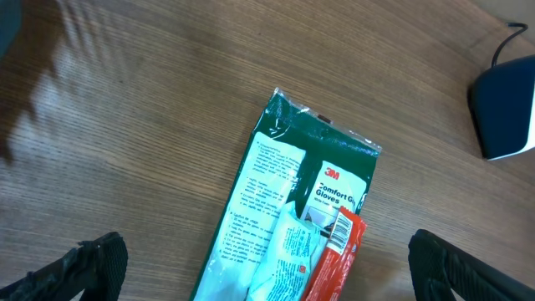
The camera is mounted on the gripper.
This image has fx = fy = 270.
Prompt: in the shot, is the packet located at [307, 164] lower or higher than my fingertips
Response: In the shot, the packet located at [307, 164] appears higher than the fingertips.

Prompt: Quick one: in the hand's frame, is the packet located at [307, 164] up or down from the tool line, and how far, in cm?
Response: Move 5.4 centimetres down.

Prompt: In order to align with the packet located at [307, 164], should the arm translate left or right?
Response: That's right.

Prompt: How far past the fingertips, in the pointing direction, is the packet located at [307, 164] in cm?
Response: 15.9 centimetres from the fingertips.

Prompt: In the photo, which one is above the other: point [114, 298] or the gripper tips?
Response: In the photo, the gripper tips are above point [114, 298].

